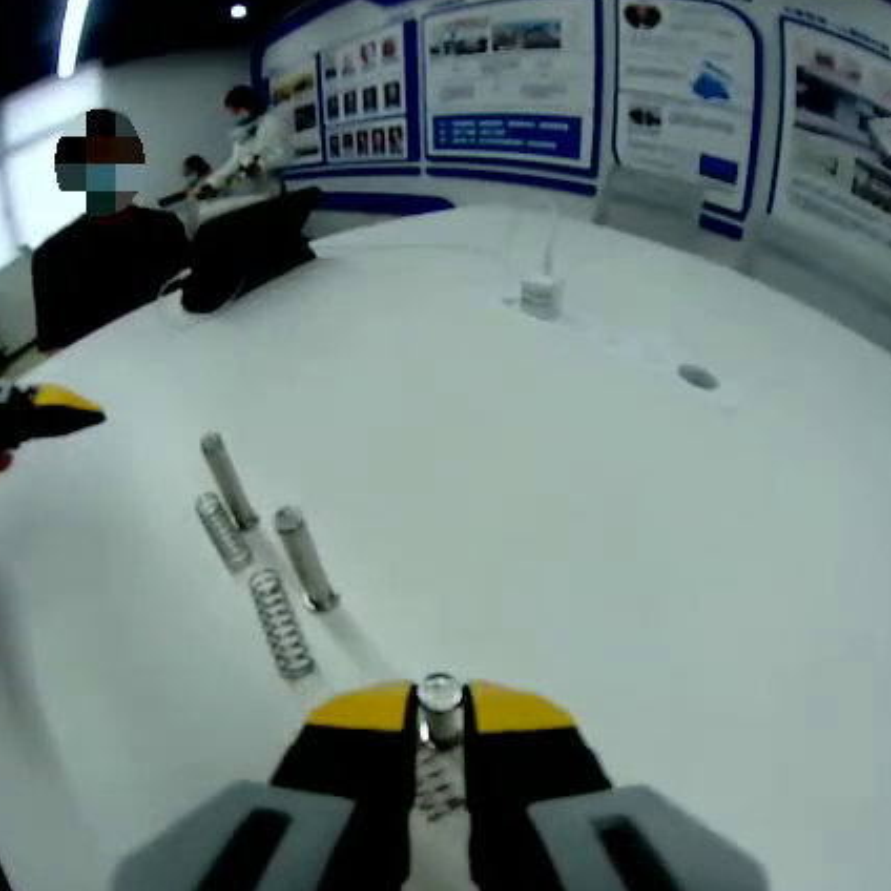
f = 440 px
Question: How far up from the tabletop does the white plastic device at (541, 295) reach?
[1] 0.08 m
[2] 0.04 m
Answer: [2] 0.04 m

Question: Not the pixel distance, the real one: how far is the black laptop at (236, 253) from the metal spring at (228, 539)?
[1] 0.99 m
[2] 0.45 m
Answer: [2] 0.45 m

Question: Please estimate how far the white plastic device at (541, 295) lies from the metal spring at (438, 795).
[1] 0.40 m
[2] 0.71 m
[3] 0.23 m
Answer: [1] 0.40 m

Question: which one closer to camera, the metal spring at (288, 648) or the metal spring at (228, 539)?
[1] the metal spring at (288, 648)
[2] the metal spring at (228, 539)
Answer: [1] the metal spring at (288, 648)

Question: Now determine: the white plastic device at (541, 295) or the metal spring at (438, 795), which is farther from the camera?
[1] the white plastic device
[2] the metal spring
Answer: [1] the white plastic device

